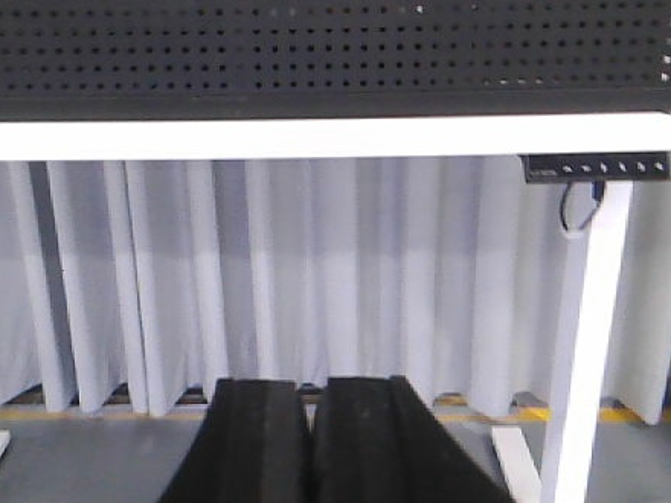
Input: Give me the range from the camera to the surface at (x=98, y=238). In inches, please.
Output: It's about 59 inches away.
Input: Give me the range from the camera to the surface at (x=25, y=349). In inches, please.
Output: It's about 64 inches away.
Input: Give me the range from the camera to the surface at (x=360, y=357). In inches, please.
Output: It's about 63 inches away.
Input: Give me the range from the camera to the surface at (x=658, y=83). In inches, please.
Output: It's about 27 inches away.
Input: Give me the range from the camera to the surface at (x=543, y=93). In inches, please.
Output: It's about 27 inches away.
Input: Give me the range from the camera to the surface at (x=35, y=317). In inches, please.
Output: It's about 60 inches away.
